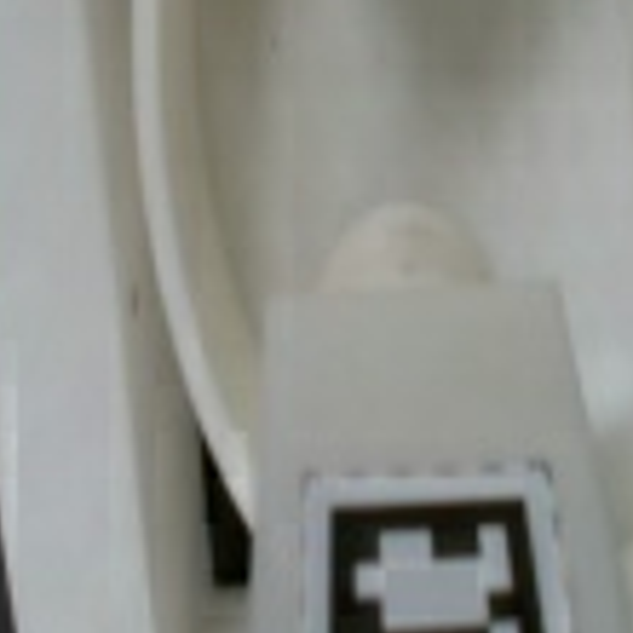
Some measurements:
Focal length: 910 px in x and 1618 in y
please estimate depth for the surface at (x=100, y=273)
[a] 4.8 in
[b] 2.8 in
a
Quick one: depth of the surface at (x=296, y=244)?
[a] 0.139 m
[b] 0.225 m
a
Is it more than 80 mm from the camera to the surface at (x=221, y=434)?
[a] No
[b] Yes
b
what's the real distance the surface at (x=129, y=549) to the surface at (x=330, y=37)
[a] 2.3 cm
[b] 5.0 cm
b
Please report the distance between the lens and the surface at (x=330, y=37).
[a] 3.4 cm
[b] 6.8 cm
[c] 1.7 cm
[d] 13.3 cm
d
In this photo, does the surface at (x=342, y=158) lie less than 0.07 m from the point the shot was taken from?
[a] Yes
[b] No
b
